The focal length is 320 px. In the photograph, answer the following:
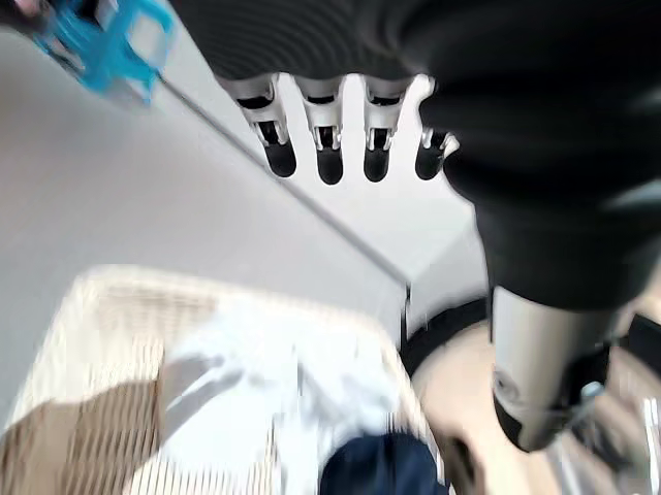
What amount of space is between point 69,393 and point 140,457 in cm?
6.6

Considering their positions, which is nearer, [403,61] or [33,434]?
[403,61]

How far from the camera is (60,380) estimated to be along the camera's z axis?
0.686 feet

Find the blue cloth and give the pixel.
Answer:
(382, 469)

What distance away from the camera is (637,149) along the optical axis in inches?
1.79

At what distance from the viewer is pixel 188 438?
0.248 meters

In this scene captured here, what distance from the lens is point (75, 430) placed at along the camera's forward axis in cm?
21.4

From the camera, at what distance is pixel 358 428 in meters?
0.300

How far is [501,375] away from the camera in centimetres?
8.4

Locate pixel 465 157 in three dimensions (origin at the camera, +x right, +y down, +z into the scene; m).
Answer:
(0.024, -0.020, 0.061)

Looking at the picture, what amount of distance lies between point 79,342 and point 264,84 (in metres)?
0.237

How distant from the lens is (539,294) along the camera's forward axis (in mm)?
64

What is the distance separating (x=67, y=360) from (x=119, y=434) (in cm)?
6.3

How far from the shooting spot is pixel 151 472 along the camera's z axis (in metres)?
0.229

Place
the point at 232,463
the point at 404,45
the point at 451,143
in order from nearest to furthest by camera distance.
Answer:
1. the point at 404,45
2. the point at 451,143
3. the point at 232,463

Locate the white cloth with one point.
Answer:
(259,392)

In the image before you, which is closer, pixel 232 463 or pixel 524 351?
pixel 524 351

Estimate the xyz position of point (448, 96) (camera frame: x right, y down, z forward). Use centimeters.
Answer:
(1.9, -2.9, 5.5)
